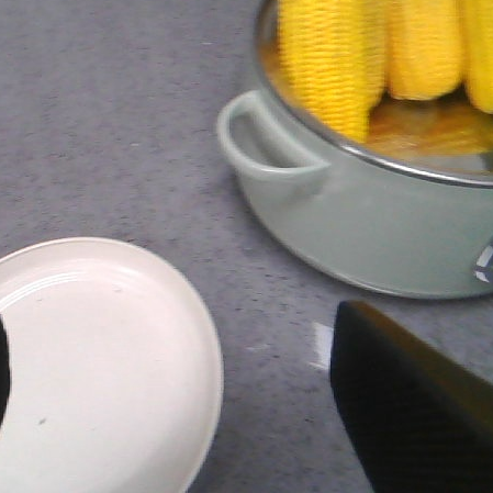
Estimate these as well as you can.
**Question:** In the wrist camera image, what side-to-side and up-down translation aligns the tool tip with the corn at (425, 40), in m? A rough figure will do.
**Answer:** 0.17 m right, 0.04 m up

**Question:** gap between jaw tips and the pot at (432, 226), in m? A rough figure will do.
**Answer:** about 0.21 m

**Question:** If the end effector should aim straight at the white plate at (114, 404), what in-plane move is needed, in m? A rough figure will do.
**Answer:** 0.03 m left, 0.16 m down

**Question:** Tool tip moves 0.2 m along its heading. Still short of the corn at (425, 40) afterwards? Return a boolean.
**Answer:** true

**Question:** Find the depth of the white plate at (114, 404). (Unit: m) A rough figure will do.
**Answer:** about 0.33 m

